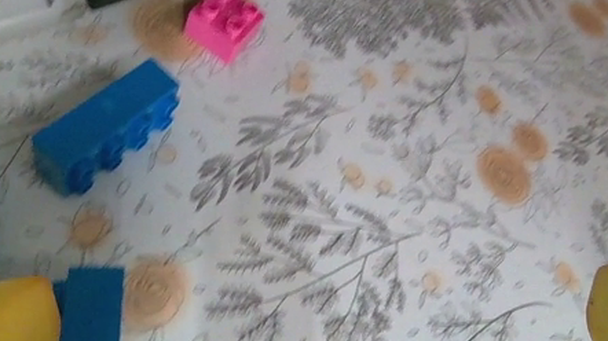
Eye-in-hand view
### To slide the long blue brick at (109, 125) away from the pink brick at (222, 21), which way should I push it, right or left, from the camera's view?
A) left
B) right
A)

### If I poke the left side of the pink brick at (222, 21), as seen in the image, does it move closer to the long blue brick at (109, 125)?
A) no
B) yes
A)

